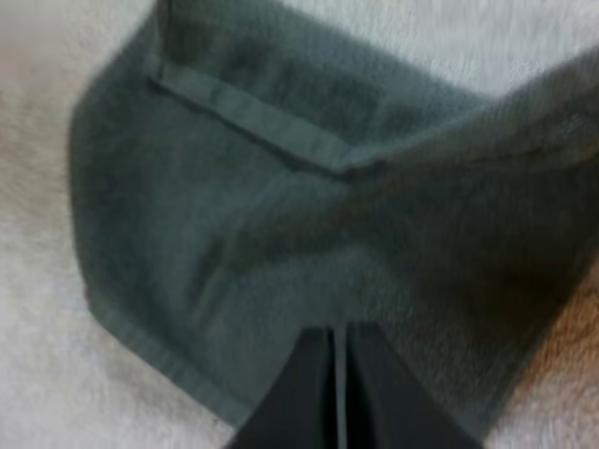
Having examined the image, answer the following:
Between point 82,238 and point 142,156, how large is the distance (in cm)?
6.2

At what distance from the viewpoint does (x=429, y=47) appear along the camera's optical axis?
0.274 metres

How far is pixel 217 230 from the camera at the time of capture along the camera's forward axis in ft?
0.993

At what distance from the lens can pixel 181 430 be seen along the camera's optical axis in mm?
298

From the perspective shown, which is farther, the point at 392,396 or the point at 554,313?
the point at 554,313

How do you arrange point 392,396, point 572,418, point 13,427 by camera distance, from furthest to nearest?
point 13,427
point 572,418
point 392,396

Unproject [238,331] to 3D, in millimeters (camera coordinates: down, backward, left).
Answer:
(50, -290, 35)

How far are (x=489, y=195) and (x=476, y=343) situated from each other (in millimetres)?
66

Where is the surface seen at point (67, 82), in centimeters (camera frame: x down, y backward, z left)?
(-9.7, -37.0, 15.3)

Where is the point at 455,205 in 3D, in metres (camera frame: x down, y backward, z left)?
(-0.013, -0.260, -0.068)

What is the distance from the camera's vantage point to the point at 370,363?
112 millimetres

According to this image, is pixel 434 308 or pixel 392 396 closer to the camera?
pixel 392 396

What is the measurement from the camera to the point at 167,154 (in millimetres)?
326

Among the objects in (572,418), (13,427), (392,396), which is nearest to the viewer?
(392,396)

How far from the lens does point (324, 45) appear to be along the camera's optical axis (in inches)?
11.62

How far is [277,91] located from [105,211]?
0.411 ft

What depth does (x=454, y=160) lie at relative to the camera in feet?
0.858

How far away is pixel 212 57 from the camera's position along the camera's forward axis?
0.319 metres

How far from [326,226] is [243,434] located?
0.196 meters

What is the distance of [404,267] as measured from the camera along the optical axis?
264mm

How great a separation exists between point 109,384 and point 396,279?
17.3cm

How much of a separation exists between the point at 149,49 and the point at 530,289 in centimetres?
25.0

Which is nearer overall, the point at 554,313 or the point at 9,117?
the point at 554,313
